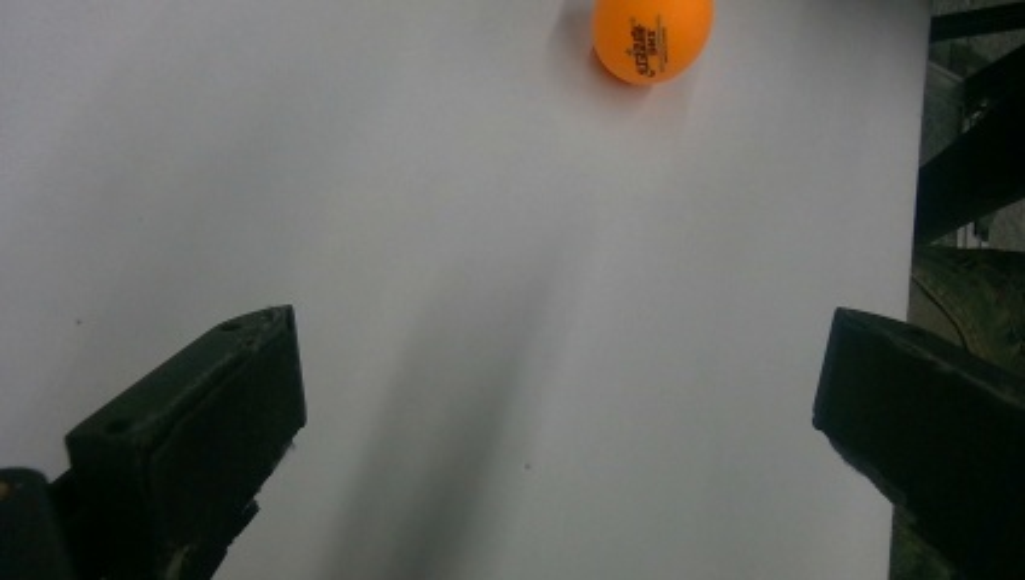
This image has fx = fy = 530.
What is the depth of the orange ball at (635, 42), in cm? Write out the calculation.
Actual size ~ 3.5 cm
Edge pixels: (595, 42), (704, 42)
Size in pixels = 704 - 595 = 109 px
Depth = focal length * actual size / size in pixels = 530 * 3.5 / 109 = 17.0 cm
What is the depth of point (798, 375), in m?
0.19
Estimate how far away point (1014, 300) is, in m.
0.30
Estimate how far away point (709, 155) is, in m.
0.20
